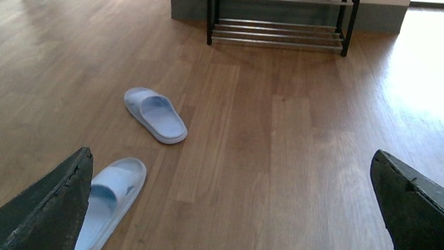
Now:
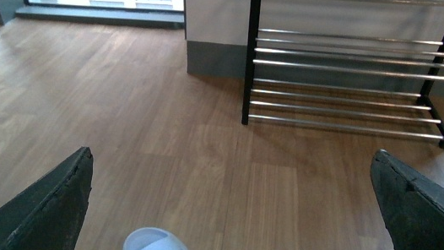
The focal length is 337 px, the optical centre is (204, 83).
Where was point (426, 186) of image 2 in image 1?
on the gripper
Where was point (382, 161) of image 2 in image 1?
on the gripper
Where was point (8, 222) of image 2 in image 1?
on the gripper
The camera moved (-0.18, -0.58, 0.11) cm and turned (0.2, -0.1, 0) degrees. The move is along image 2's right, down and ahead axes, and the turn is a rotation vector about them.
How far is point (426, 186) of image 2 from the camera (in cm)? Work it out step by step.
Match in image 1: it moves with the camera, so can't triangulate
Depth ≈ 8.0 cm
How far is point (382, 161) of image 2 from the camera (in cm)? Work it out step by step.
Match in image 1: it moves with the camera, so can't triangulate
Depth ≈ 9.3 cm
